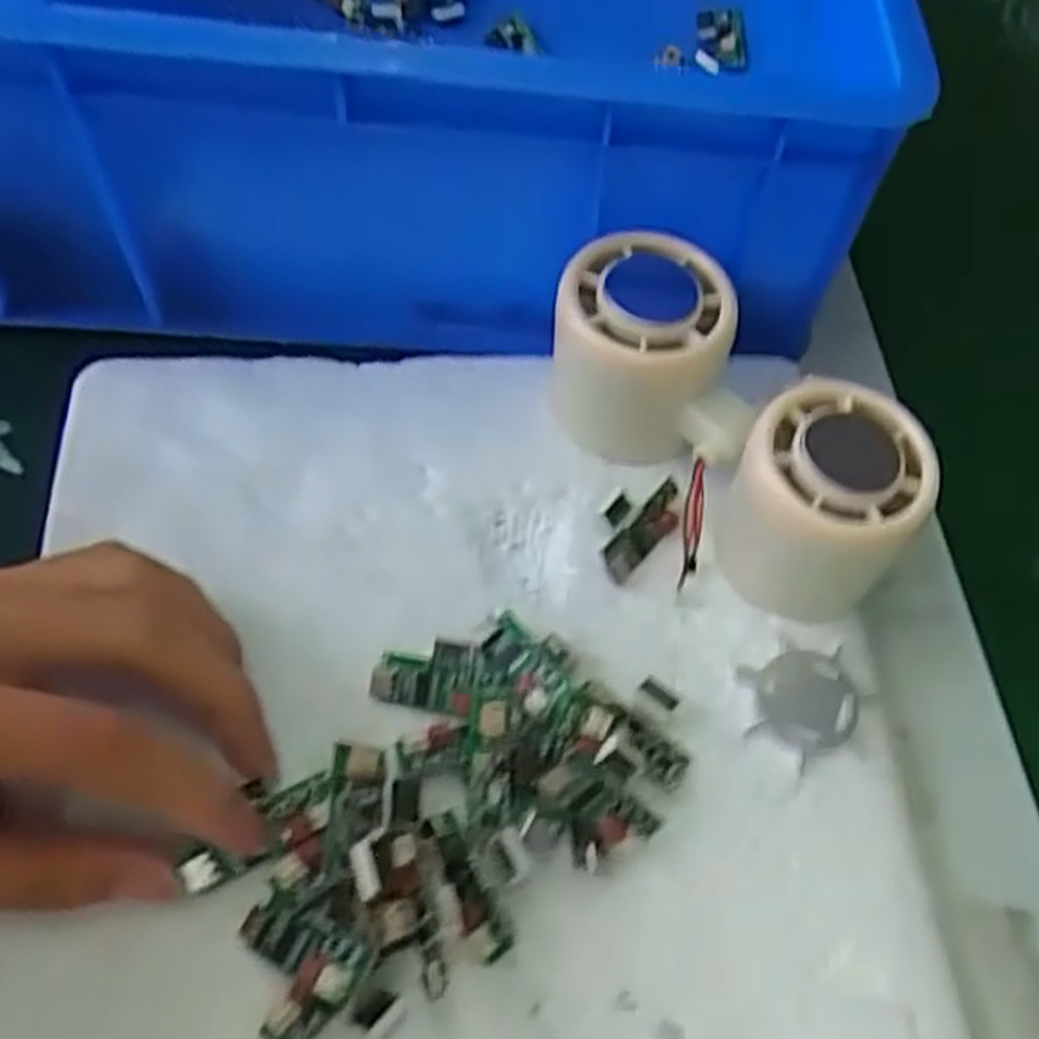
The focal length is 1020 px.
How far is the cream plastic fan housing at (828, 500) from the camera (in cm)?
31.0
